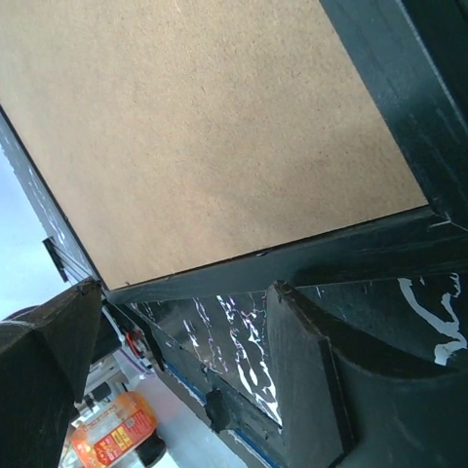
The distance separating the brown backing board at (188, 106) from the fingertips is 68 mm.
